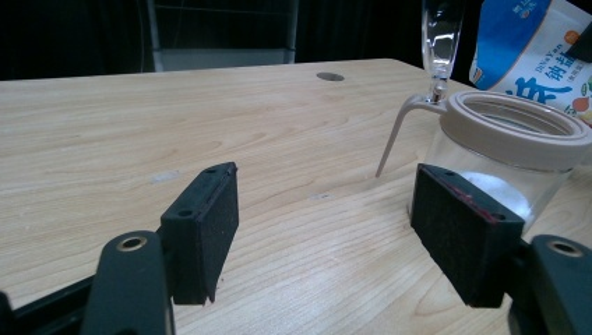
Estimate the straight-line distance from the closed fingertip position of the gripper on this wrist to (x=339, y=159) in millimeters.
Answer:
187

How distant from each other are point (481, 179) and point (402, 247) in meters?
0.067

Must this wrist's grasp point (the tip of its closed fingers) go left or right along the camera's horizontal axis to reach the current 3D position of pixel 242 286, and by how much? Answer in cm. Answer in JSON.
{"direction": "left", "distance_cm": 4.0}

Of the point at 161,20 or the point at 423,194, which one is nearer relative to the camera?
the point at 423,194

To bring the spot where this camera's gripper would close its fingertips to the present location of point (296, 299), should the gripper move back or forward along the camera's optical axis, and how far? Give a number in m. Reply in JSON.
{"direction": "forward", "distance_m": 0.054}

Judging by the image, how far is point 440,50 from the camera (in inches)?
7.07

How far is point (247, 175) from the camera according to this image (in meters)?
0.261

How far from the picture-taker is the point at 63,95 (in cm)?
35.0

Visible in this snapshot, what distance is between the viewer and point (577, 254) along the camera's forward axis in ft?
0.197

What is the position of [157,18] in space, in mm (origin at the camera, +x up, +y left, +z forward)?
(691, 645, 1393)

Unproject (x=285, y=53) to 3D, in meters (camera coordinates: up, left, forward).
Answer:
(0.659, 0.063, 1.746)

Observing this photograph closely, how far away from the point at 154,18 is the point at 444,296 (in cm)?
159.2

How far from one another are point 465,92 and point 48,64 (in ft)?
5.316

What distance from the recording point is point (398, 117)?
21.2 cm

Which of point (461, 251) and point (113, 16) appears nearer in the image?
point (461, 251)

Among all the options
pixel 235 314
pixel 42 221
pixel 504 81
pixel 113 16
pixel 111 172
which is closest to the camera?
pixel 235 314

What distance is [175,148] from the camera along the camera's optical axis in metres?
0.283

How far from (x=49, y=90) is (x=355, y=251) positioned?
15.75 inches

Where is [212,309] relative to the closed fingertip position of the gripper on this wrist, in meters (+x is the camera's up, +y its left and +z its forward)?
(-0.067, 0.053, 0.045)

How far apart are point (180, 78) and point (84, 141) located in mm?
196

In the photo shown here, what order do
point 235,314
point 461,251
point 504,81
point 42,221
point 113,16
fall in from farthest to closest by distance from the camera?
1. point 113,16
2. point 504,81
3. point 42,221
4. point 235,314
5. point 461,251

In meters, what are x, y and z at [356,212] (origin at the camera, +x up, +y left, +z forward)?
(-0.035, -0.047, 0.234)

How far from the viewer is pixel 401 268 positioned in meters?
0.193

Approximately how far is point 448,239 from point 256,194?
0.574ft

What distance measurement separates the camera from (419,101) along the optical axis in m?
0.200

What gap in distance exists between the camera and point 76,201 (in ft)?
0.694
